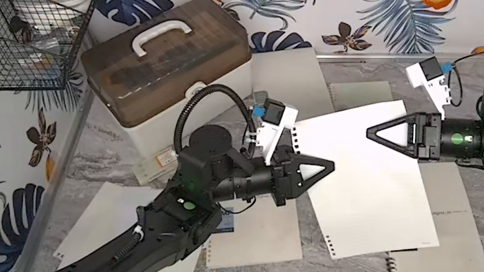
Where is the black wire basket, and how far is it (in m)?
(20, 23), 0.843 m
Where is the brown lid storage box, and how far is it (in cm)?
(141, 71), 98.4 cm
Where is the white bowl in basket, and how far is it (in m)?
(58, 12), 0.817 m
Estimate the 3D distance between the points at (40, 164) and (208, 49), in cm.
45.5
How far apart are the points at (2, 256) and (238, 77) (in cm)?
57.5
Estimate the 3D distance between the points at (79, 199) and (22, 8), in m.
0.409
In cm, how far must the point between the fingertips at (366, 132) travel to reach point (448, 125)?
11.6
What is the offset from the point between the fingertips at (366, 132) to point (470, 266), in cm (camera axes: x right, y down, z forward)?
22.9, 26.5, 19.6
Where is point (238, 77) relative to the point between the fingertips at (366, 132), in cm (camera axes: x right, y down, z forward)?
-23.1, -10.6, 34.3
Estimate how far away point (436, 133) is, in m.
0.622
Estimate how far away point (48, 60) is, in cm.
83.9
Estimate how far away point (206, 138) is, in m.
0.621
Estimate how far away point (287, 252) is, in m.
0.899
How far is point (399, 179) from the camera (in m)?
0.683
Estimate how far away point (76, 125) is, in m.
1.154
